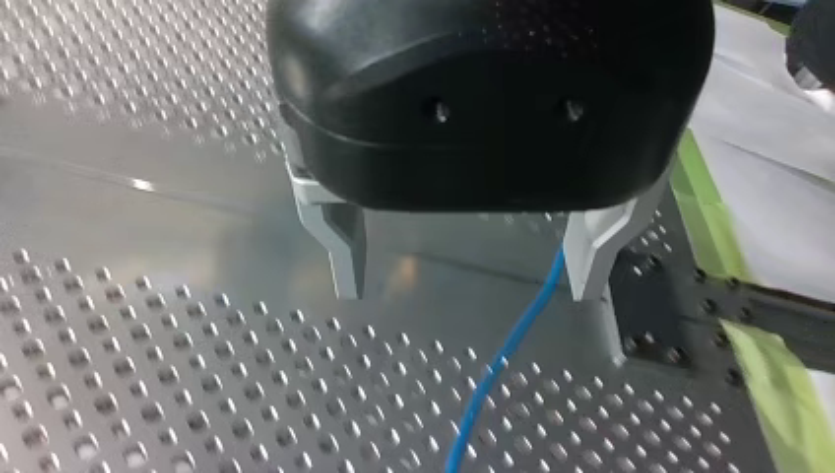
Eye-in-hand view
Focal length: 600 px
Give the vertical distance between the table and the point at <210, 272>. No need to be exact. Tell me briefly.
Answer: Its height is 0.00 m.
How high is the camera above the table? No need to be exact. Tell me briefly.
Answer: The camera is at 0.27 m.
